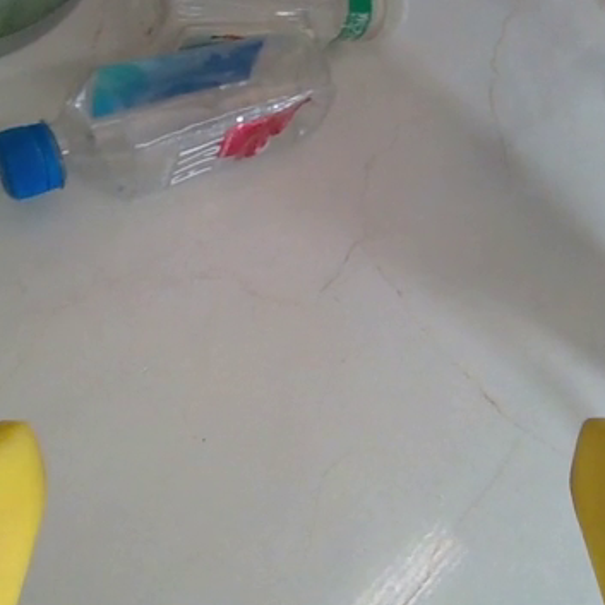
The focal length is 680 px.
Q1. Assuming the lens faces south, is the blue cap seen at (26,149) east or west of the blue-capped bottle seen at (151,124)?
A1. East.

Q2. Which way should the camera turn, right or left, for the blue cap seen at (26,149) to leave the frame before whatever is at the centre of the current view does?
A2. Right.

